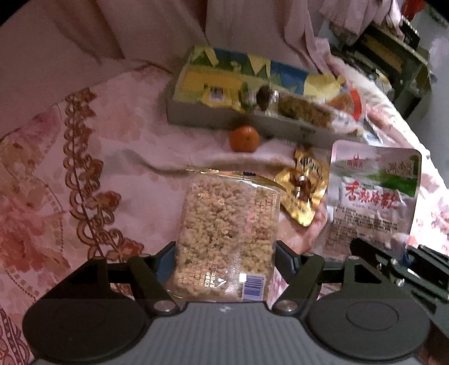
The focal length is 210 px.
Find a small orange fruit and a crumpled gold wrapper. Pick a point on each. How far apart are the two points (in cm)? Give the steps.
Small orange fruit: pixel (245, 138), depth ≈ 23.2 cm
Crumpled gold wrapper: pixel (304, 188), depth ≈ 23.1 cm
Offset across the image ≈ 9.1 cm
Depth offset = 23.2 - 23.1 = 0.1 cm
Distance = sqrt(offset across the image^2 + depth offset^2) = sqrt(9.1^2 + 0.1^2) = 9.1 cm
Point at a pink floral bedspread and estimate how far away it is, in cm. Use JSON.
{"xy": [84, 173], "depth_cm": 17.6}
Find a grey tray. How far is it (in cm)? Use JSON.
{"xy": [196, 117], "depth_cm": 24.0}
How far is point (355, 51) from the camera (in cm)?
64.4
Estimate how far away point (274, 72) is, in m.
0.393
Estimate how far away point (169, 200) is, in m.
0.190
